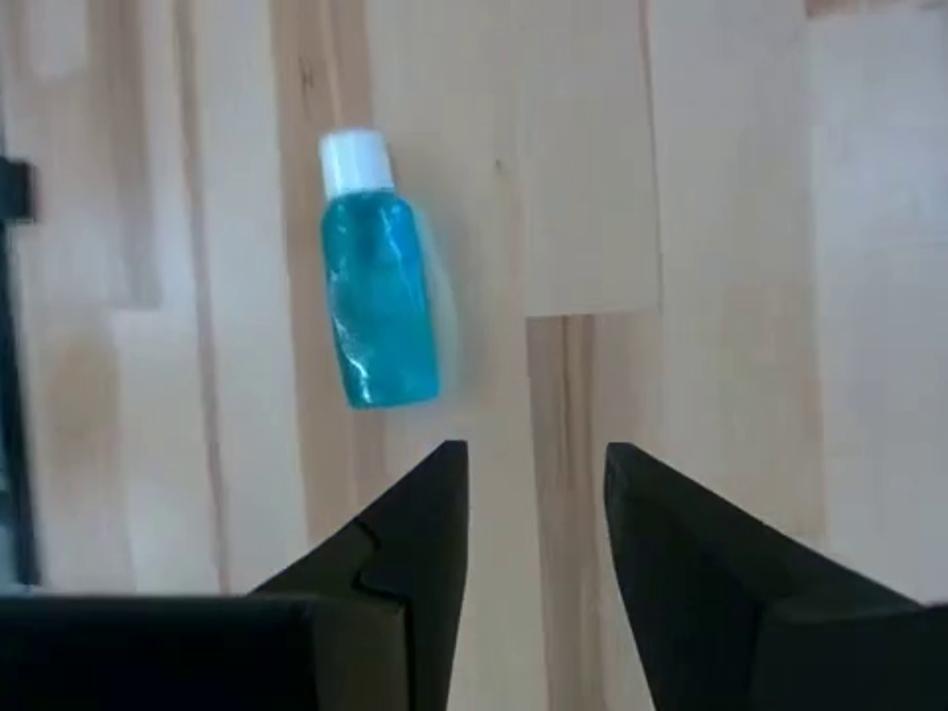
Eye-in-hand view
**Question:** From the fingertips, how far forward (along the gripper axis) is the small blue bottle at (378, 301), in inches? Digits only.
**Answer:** 4.1

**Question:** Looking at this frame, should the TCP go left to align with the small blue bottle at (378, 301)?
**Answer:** yes

